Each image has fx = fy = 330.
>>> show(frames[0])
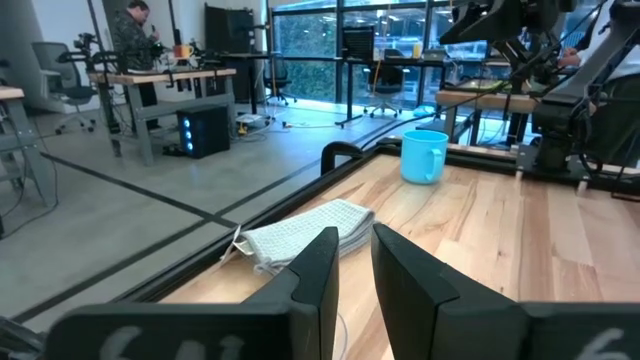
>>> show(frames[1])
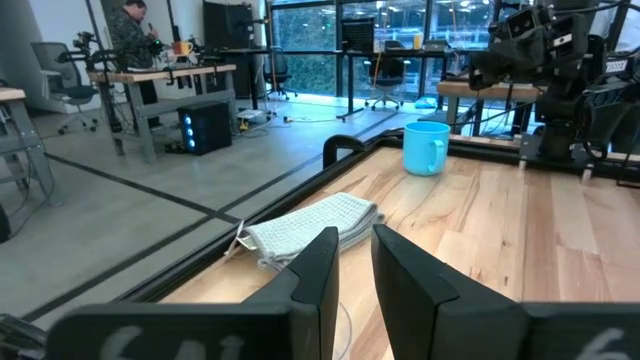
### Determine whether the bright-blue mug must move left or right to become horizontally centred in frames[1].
Left

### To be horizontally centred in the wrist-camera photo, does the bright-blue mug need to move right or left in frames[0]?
Left

